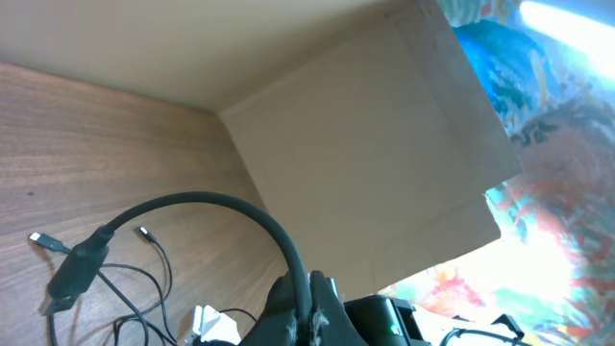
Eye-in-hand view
**Question:** Verify: the spot at pixel 140,259 has smaller depth from the camera than the spot at pixel 304,139. Reply YES or NO.
**Answer:** YES

**Question:** Verify: the spot at pixel 470,298 has smaller depth from the camera than the spot at pixel 341,166. Reply YES or NO.
**Answer:** NO

**Question:** What is the direct line distance between the spot at pixel 341,166 and the spot at pixel 140,259? In feet, please.
**Answer:** 2.2 feet

